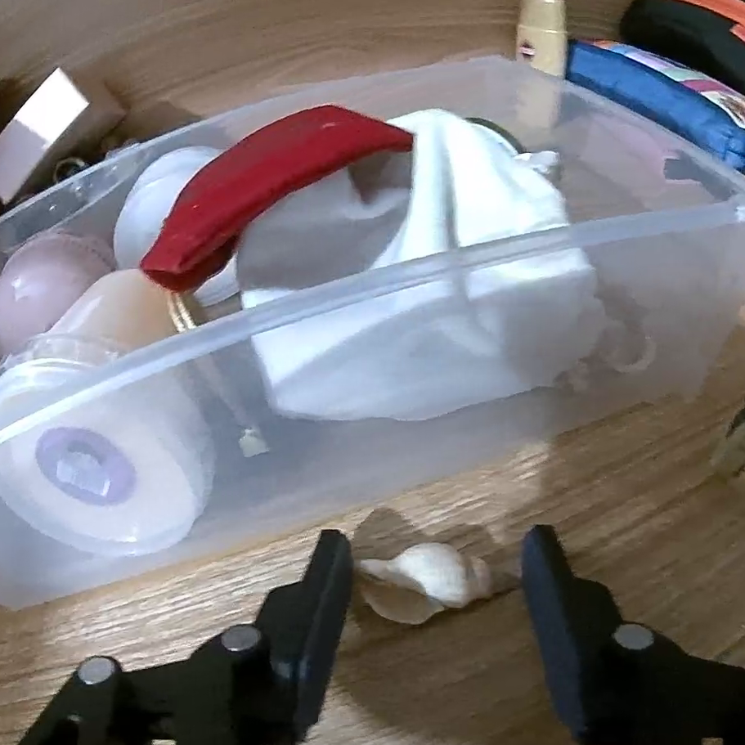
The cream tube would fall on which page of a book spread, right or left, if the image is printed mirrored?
Left.
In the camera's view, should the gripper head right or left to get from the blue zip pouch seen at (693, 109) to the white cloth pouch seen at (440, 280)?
Left.
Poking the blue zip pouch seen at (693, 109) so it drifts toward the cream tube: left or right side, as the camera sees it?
Right.
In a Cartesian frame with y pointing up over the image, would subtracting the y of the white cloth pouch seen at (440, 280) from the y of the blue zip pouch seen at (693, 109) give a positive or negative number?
Positive.
